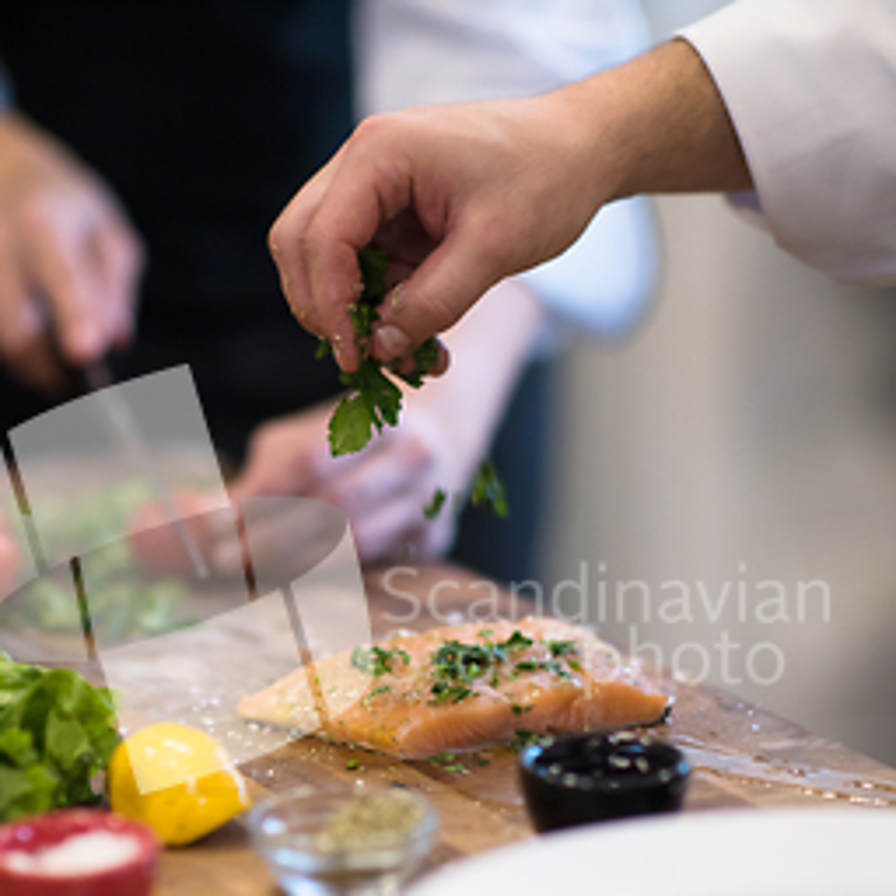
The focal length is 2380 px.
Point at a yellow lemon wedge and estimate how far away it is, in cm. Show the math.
Pixel: (176, 782)
Opposite edges: (113, 761), (246, 806)
Span in the image = √((246 - 113)² + (806 - 761)²) = 140 px
True span ≈ 5.1 cm
Distance = focal length · true span / span in the image = 2380 · 5.1 / 140 = 86.7 cm
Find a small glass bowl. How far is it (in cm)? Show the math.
Pixel: (344, 859)
Opposite edges: (253, 841), (428, 855)
Span in the image = √((428 - 253)² + (855 - 841)²) = 176 px
True span ≈ 5.9 cm
Distance = focal length · true span / span in the image = 2380 · 5.9 / 176 = 79.8 cm
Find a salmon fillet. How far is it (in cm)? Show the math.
Pixel: (463, 691)
Opposite edges: (239, 705), (659, 687)
Span in the image = √((659 - 239)² + (705 - 687)²) = 420 px
True span ≈ 18.0 cm
Distance = focal length · true span / span in the image = 2380 · 18.0 / 420 = 102.0 cm
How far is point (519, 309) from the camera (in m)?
1.436
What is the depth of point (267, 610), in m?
1.187
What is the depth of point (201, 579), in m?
1.203
